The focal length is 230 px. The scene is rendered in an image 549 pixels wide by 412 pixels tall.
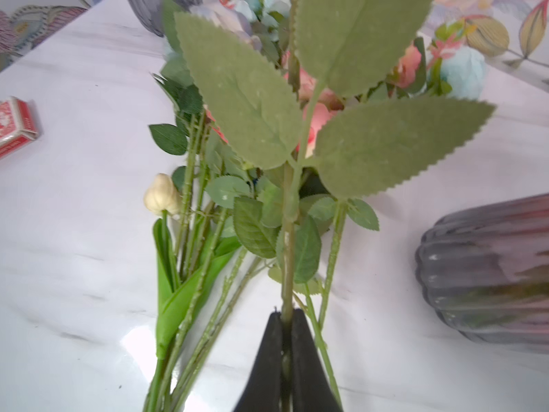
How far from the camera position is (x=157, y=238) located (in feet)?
0.76

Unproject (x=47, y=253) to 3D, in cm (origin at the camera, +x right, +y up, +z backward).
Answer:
(-25.4, -5.0, -27.1)

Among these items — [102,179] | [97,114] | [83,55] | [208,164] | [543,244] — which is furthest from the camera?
[83,55]

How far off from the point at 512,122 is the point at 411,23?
31.0 centimetres

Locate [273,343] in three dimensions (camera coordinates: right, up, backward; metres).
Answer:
(0.000, -0.043, -0.079)

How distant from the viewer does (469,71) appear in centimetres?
21.4

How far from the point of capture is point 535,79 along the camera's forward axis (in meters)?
0.29

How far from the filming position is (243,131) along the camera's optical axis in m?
0.08

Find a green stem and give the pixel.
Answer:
(288, 250)

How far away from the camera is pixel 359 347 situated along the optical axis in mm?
210

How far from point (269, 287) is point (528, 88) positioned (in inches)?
15.20

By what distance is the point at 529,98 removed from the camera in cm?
26.4

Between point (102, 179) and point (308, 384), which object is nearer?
point (308, 384)

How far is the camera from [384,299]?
219 mm

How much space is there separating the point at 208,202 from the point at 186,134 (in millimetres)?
82

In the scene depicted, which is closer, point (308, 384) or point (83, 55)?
point (308, 384)

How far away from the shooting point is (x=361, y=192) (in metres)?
0.08

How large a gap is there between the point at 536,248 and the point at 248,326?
216 mm
